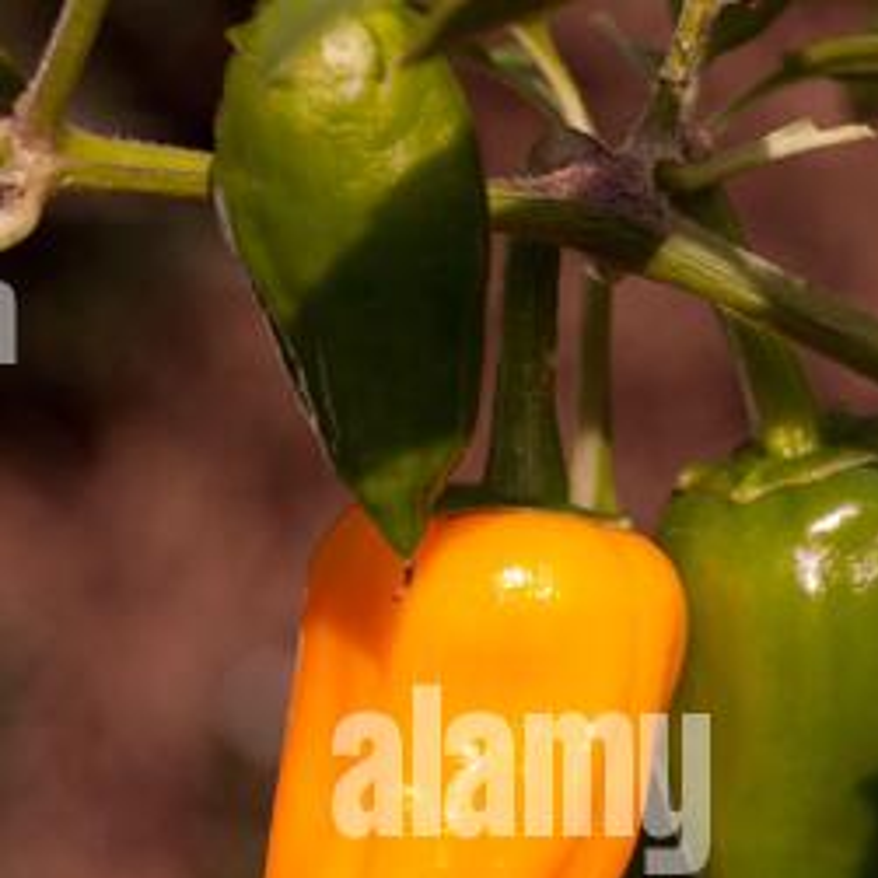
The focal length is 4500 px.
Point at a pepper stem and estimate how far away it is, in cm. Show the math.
Pixel: (529, 383)
Opposite edges: (526, 505), (529, 243)
Size in the image = √((529 - 526)² + (505 - 243)²) = 262 px
Actual size ≈ 2.7 cm
Distance from the camera = focal length × actual size / size in the image = 4500 × 2.7 / 262 = 46.4 cm
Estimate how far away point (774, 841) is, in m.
0.465
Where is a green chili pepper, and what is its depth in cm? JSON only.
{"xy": [830, 746], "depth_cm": 46.1}
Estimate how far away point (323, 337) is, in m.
0.403
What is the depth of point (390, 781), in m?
0.445
